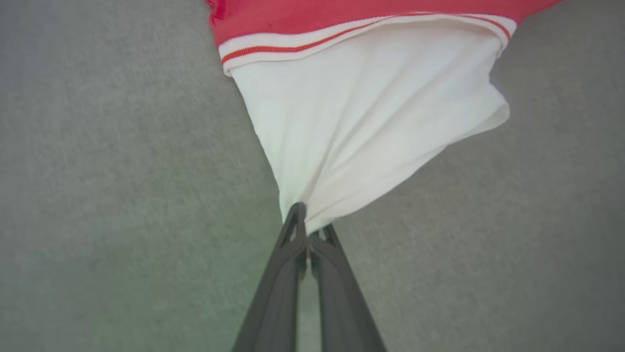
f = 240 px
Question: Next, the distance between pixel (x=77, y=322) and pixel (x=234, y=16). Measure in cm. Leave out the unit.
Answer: 20.5

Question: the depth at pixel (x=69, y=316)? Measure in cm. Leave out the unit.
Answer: 13.6

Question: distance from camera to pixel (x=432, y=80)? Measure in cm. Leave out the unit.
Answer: 13.7

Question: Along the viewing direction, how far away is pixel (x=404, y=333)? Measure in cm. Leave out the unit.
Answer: 13.5

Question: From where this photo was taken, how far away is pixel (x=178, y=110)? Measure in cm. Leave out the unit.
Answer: 15.4

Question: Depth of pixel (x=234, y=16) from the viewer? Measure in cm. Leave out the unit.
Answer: 13.7

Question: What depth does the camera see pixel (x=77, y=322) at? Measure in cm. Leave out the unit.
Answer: 13.5

